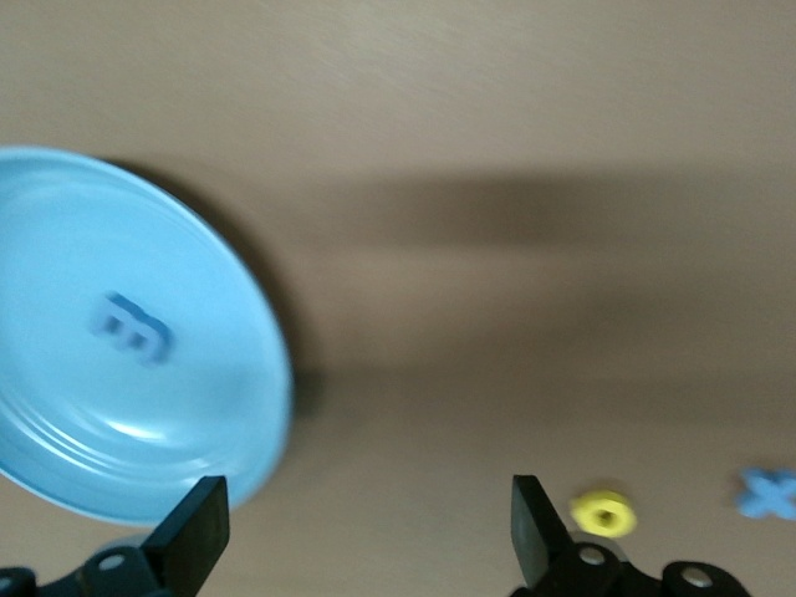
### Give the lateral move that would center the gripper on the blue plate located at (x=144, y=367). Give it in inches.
Left 4.8 inches

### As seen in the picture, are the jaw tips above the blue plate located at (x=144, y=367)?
No

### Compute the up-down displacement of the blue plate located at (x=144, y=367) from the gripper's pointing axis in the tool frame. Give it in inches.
Up 0.9 inches

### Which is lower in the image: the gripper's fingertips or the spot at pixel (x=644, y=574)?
The spot at pixel (x=644, y=574)

